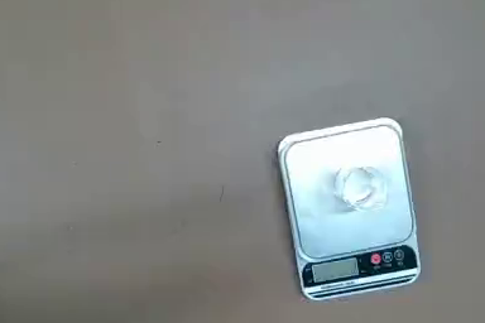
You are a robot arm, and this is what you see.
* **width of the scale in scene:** 0.142 m.
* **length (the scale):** 0.201 m.
